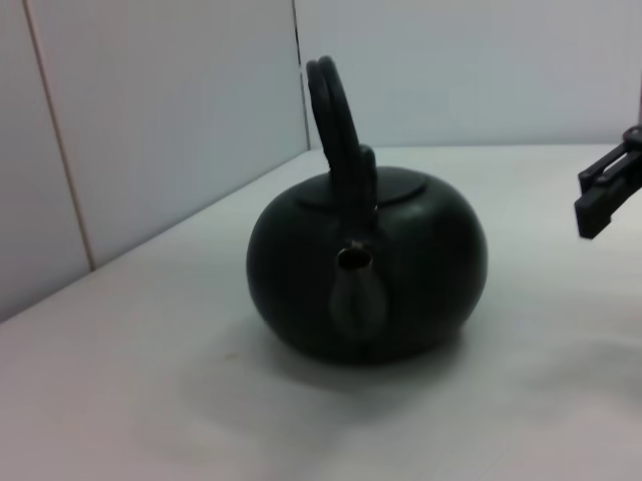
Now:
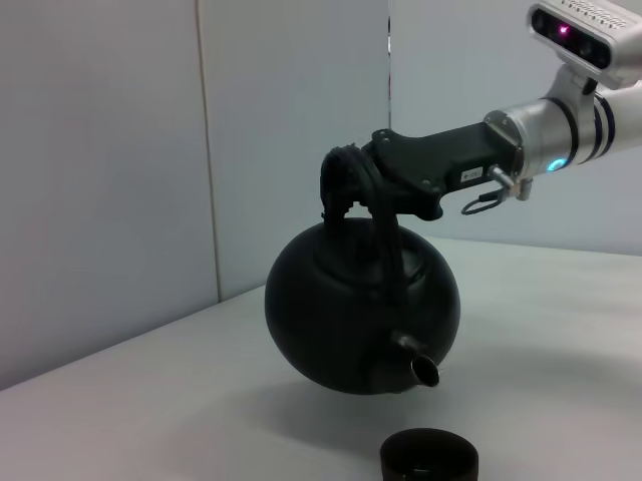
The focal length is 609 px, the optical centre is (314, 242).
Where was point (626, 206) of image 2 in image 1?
[586, 87]
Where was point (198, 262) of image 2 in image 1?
[48, 219]
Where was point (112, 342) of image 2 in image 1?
out of view
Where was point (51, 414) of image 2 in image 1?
out of view
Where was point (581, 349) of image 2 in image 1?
[592, 283]
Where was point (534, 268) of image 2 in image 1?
[488, 173]
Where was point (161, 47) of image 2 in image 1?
out of view
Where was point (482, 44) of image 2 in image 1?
out of view
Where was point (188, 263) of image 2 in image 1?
[32, 223]
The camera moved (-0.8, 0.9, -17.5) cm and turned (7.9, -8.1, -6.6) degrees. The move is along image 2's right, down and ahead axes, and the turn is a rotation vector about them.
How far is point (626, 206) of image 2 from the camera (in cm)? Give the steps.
Match in image 1: (586, 87)
Lens distortion: small
With the camera's turn undone = (586, 87) rotated by (-7.9, 8.1, 6.6) degrees = (702, 204)
Disparity in x = 702 - 626 = 76 px
Pixels from centre = 702 - 314 = 388 px
Depth = (focal length * move right - pixels from centre * move ahead) / disparity = (609 * (-0.8) - 388 * (-17.5)) / 76 = (-487.2 - (-6790)) / 76 = 6302.8 / 76 = 82.9 cm
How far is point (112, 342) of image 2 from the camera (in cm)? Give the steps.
Match in image 1: out of view, so can't triangulate
Depth by eye ≈ 58.8 cm
